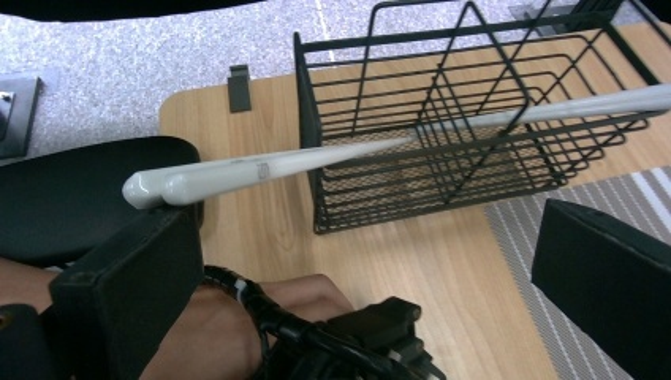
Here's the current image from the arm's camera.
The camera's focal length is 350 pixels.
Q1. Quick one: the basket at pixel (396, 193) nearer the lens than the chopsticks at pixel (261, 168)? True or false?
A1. false

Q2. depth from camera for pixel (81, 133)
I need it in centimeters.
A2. From the lens, pixel (81, 133) is about 105 cm away.

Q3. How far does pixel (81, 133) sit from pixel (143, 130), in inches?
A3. In the real scene, pixel (143, 130) and pixel (81, 133) are separated by 7 in, point to point.

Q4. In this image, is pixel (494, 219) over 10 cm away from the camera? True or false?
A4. true

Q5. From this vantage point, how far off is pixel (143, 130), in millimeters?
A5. The distance between the lens and pixel (143, 130) is 1060 mm.

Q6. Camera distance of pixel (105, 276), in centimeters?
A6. The distance from the camera to pixel (105, 276) is 5 cm.

